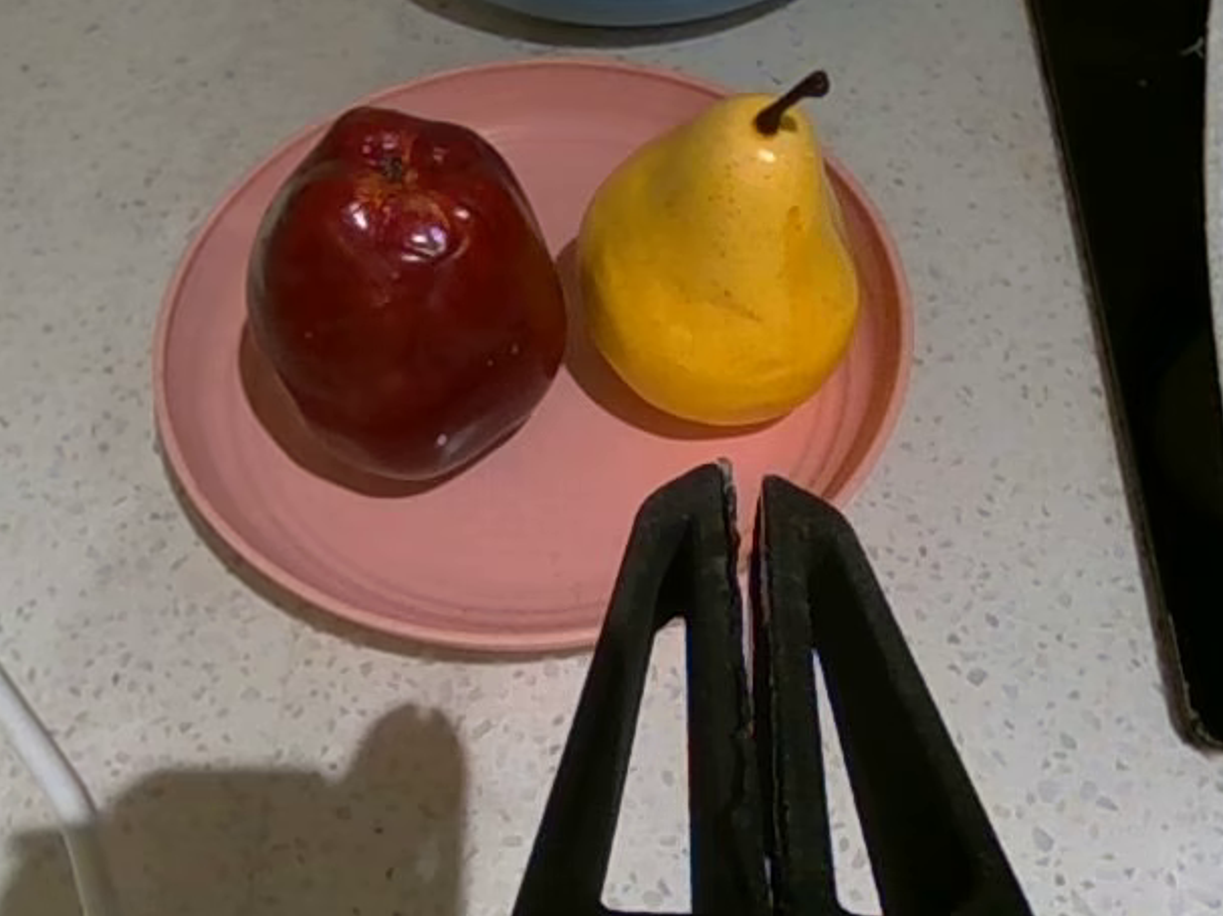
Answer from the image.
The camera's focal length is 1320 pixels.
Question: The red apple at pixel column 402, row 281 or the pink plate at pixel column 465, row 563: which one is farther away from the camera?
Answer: pink plate

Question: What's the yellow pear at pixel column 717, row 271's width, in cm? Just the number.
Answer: 6.6

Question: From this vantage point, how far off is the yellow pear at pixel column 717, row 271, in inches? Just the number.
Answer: 12.3

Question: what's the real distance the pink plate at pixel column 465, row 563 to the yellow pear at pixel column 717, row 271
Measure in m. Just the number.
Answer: 0.094

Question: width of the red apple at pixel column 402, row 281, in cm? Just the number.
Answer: 6.8

